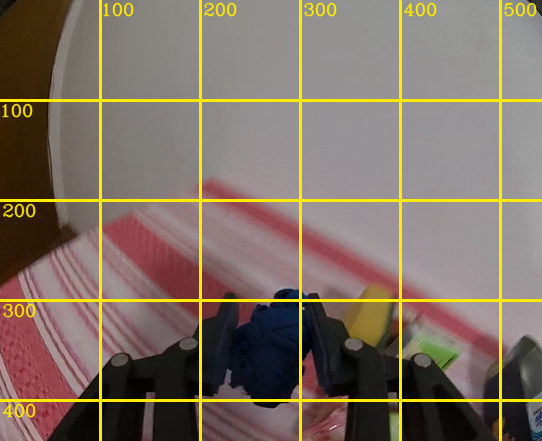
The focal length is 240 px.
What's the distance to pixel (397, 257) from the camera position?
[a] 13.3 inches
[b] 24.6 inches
a
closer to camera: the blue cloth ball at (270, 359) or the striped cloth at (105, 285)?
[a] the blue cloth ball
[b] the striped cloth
a
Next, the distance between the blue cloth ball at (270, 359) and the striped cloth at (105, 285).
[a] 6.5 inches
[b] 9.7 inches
a
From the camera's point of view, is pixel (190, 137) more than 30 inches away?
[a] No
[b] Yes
a
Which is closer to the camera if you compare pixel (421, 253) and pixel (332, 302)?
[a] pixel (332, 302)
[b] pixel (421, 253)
a
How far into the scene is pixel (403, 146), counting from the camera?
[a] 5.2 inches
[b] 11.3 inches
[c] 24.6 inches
b
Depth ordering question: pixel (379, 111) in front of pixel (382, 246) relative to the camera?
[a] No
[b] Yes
b
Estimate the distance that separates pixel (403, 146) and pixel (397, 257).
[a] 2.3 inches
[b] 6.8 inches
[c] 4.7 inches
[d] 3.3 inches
b
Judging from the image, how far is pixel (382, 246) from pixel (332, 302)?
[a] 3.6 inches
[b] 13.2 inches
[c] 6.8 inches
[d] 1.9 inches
c
